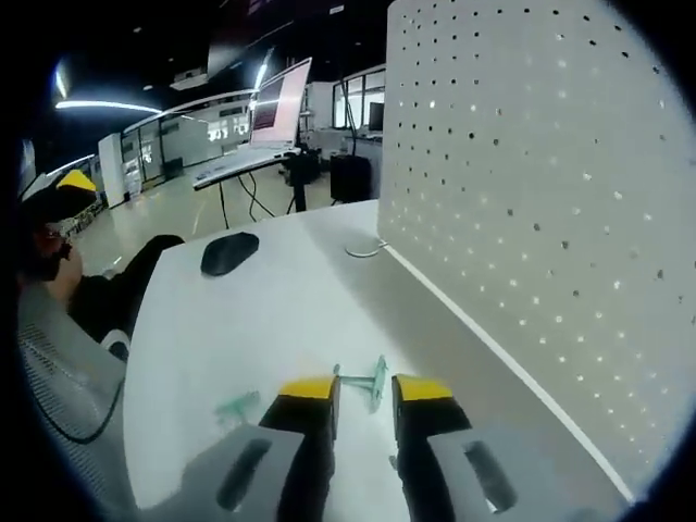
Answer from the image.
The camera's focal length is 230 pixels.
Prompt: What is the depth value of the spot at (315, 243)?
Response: About 13.7 inches.

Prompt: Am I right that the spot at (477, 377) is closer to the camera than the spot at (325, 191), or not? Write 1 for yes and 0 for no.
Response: 1

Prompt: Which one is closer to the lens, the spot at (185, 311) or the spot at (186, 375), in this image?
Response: The spot at (186, 375).

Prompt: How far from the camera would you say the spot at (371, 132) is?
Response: About 95.3 inches.

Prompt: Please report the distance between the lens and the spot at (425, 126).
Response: About 7.7 inches.

